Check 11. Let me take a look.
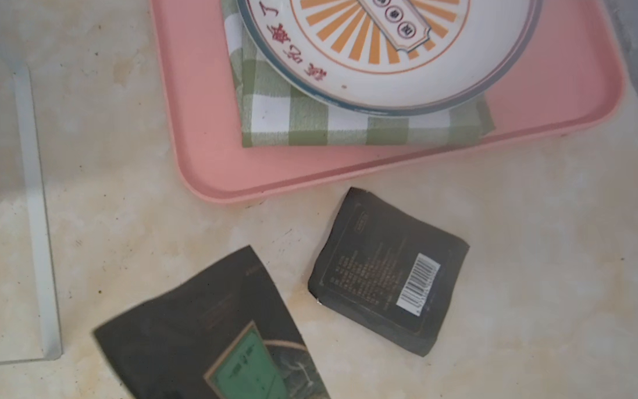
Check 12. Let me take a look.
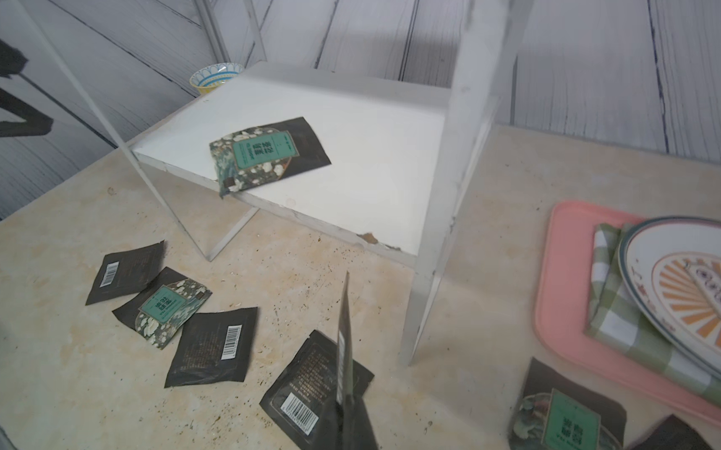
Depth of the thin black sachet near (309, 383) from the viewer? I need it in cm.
26.2 centimeters.
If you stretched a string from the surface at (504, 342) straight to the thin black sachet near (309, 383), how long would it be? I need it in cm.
19.7 centimeters.
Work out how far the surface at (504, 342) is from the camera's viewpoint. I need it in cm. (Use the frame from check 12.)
28.5 centimeters.
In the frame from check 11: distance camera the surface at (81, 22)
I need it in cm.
28.4 centimeters.
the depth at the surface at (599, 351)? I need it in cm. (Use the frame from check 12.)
27.4 centimeters.
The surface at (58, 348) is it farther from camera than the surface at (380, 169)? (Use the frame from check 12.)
Yes.
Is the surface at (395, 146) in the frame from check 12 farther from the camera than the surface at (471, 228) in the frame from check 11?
No.
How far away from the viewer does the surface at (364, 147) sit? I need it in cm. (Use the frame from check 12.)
21.7 centimeters.
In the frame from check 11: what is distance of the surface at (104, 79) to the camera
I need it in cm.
27.3 centimeters.
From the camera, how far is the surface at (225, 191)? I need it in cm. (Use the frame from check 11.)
26.0 centimeters.
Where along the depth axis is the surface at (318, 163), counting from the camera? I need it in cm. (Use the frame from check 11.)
27.4 centimeters.
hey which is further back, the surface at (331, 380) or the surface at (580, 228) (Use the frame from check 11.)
The surface at (580, 228).
